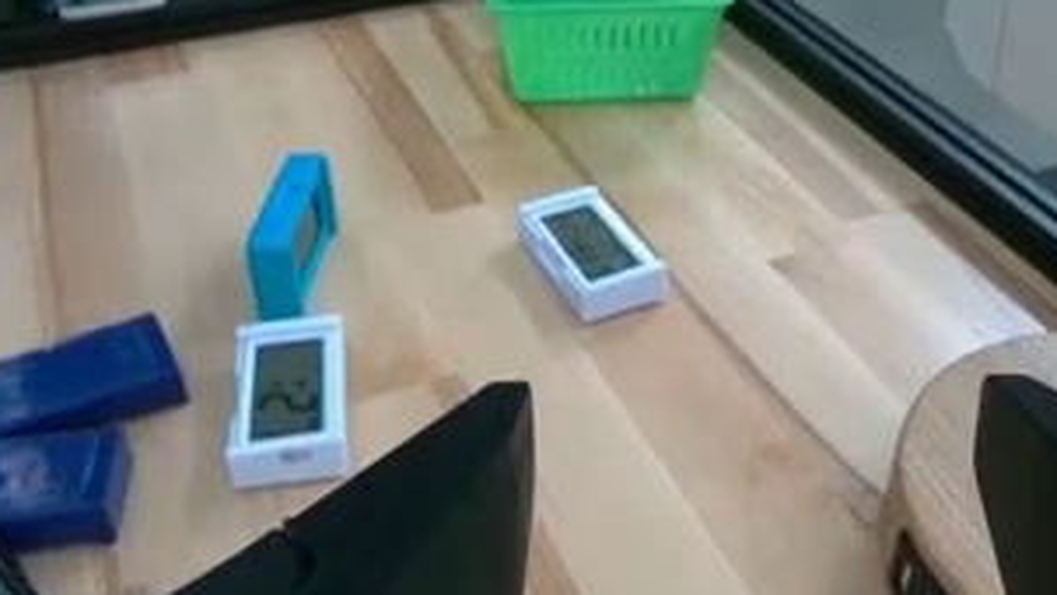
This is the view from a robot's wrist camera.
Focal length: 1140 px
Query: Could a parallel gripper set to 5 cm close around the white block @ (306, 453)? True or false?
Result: True.
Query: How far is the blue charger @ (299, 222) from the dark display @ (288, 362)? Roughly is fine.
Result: ~6 cm.
